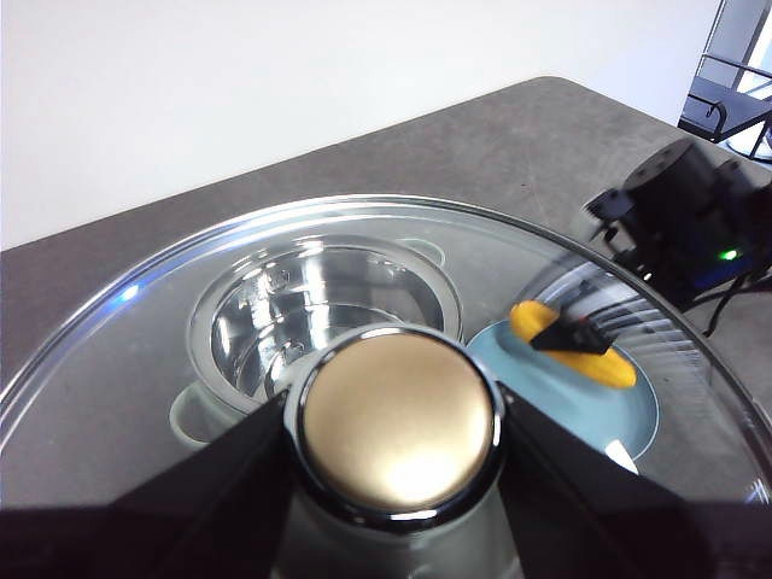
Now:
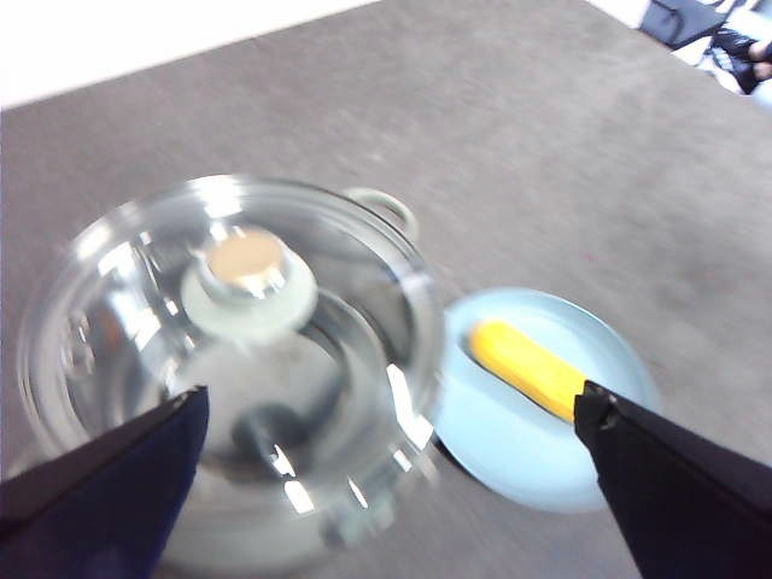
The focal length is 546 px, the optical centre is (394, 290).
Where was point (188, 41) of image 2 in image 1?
[288, 150]
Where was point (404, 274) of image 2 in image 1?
[437, 284]
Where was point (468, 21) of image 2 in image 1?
[506, 121]
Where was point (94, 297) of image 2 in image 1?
[227, 299]
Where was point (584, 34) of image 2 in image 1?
[607, 124]
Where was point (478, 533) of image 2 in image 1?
hidden
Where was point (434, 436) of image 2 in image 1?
hidden
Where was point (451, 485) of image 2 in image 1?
hidden
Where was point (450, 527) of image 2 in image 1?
hidden
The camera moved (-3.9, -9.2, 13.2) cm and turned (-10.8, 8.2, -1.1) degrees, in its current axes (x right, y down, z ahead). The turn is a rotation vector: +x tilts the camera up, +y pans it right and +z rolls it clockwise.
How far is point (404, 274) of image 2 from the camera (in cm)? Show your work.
Same point in image 1: (437, 284)
Lens distortion: small
Corrected for the turn = (437, 284) rotated by (10.8, -8.2, 1.1) degrees = (360, 180)
Shift in y = 180 - 274 = -94 px
Pixels from centre = 180 - 290 = -110 px
Depth = (focal length × move down - pixels from centre × move ahead) / shift = (546 × (-9.2) - (-110) × 13.2) / (-94) = (-5023.2 - (-1452)) / (-94) = -3571.2 / (-94) = 38.0 cm
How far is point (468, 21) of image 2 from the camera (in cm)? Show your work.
Same point in image 1: (506, 121)
Lens distortion: small
Corrected for the turn = (506, 121) rotated by (10.8, -8.2, 1.1) degrees = (436, 6)
Shift in x = 436 - 468 = -32 px
Pixels from centre = 436 - 394 = 42 px
Depth = (focal length × move right - pixels from centre × move ahead) / shift = (546 × (-3.9) - 42 × 13.2) / (-32) = (-2129.4 - 554.4) / (-32) = -2683.8 / (-32) = 83.9 cm
